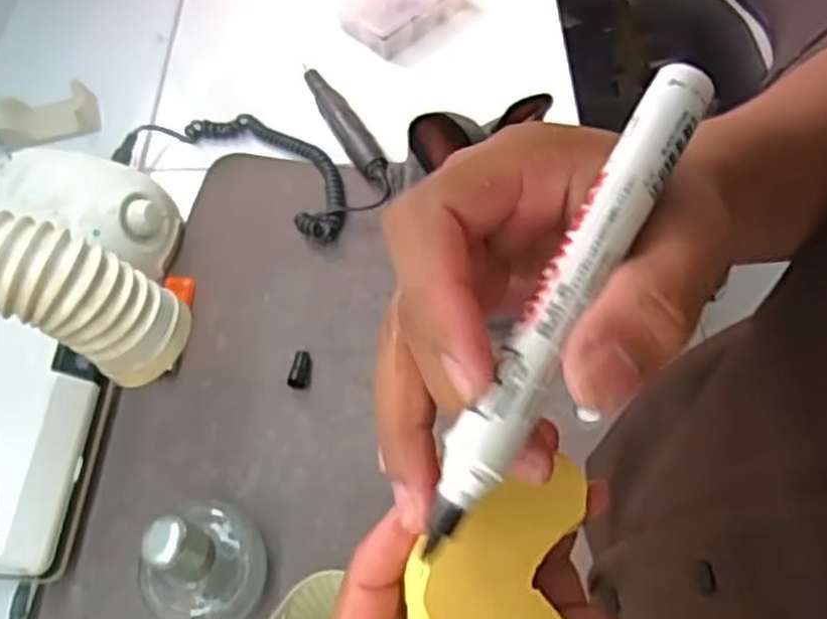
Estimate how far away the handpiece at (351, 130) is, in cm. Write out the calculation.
Opposite edges: (307, 69), (386, 188)
True size ≈ 13.1 cm
Size in pixels = √((386 - 307)² + (188 - 69)²) = 143 px
Focal length ≈ 780 px
Distance = focal length × true size / size in pixels = 780 × 13.1 / 143 = 71.5 cm
